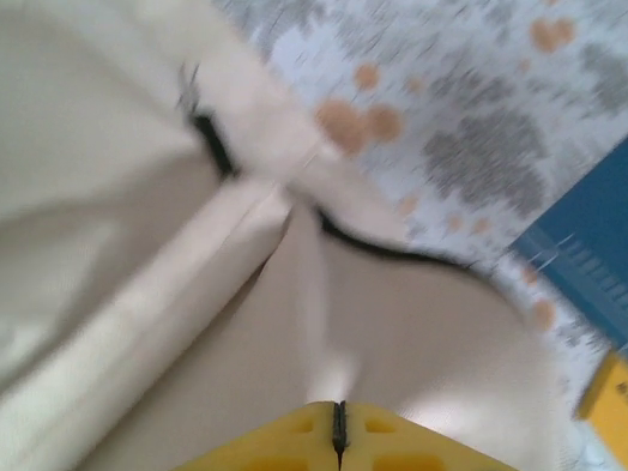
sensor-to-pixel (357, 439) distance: 7.3 cm
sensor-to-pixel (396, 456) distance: 6.9 cm
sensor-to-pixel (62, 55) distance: 22.0 cm
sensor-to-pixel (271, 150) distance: 27.9 cm
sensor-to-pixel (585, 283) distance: 20.3 cm
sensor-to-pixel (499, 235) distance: 39.8 cm
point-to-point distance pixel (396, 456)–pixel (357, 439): 0.7 cm
